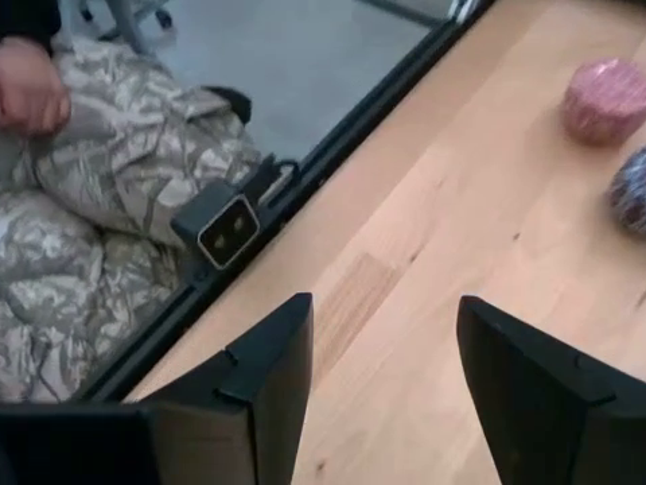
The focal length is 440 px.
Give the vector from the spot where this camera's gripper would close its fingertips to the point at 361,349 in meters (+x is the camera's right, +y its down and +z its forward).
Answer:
(0.008, 0.050, 0.171)

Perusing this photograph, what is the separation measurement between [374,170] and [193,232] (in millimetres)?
152

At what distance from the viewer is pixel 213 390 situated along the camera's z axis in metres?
0.063

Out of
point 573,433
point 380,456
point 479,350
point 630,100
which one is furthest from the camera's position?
point 630,100

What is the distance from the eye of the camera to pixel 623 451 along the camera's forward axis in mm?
49

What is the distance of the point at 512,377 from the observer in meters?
0.076

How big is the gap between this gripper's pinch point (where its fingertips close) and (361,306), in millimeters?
187

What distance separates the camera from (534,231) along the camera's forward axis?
0.304 meters

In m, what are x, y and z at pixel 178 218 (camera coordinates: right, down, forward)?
(-0.088, -0.014, 0.275)

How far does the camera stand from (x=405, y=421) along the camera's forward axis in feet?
0.836

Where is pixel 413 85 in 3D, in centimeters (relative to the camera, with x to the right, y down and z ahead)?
(8.4, -14.4, 39.8)

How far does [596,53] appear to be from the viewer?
1.249ft

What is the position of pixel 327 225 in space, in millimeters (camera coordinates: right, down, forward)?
(4, -13, 328)

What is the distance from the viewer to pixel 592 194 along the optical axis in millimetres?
311

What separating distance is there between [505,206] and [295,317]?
0.268 meters

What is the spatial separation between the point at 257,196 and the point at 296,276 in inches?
2.44

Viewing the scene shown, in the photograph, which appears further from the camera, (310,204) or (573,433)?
(310,204)

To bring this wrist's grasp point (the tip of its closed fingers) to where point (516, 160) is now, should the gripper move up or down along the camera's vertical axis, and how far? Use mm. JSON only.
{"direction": "up", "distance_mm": 82}

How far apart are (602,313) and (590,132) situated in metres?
0.143

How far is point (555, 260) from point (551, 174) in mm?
74

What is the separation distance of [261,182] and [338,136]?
0.093 m

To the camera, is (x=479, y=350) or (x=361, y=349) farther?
(x=361, y=349)

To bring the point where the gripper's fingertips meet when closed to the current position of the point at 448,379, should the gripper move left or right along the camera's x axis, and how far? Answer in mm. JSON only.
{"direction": "right", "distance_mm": 60}

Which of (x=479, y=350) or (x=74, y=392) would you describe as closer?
(x=479, y=350)

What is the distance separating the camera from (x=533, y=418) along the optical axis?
0.227ft

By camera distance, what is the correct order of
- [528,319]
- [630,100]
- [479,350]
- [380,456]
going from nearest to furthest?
1. [479,350]
2. [380,456]
3. [528,319]
4. [630,100]

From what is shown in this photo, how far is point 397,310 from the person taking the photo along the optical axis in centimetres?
28.9
